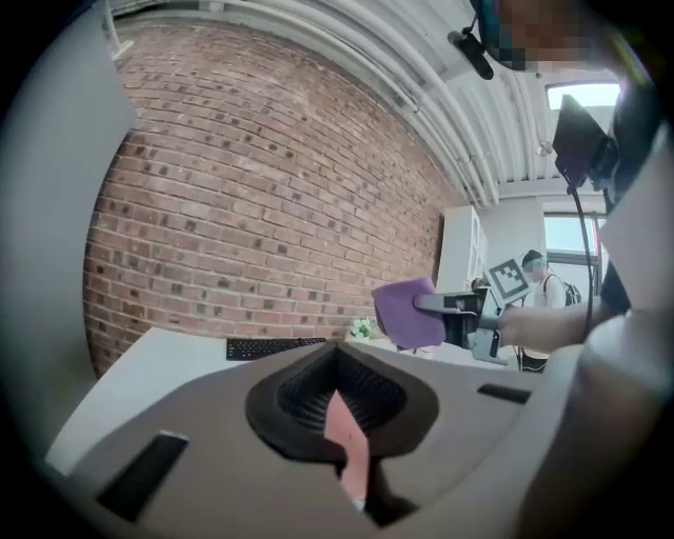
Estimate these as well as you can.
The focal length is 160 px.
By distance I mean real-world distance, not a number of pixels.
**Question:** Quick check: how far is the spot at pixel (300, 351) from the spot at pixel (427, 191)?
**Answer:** 159.7 centimeters

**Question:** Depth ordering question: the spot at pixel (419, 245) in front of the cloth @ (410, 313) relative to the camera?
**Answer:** no

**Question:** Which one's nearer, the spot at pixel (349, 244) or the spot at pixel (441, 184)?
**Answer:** the spot at pixel (349, 244)

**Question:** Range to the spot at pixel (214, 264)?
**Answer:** 50.3 centimeters

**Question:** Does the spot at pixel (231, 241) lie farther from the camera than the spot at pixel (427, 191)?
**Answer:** no

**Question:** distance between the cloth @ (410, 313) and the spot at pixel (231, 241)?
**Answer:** 61.4 centimeters

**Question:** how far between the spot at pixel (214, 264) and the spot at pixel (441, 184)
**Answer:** 203.7 centimeters

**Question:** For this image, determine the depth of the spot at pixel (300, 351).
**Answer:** 9.5 centimeters

